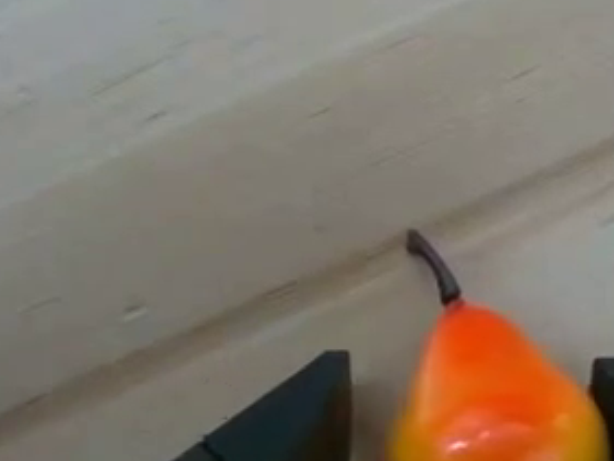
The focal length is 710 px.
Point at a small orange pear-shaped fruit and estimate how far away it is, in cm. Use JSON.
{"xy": [492, 433], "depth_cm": 8.7}
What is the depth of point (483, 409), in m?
0.089
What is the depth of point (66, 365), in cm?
10.9
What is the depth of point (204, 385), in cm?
11.0
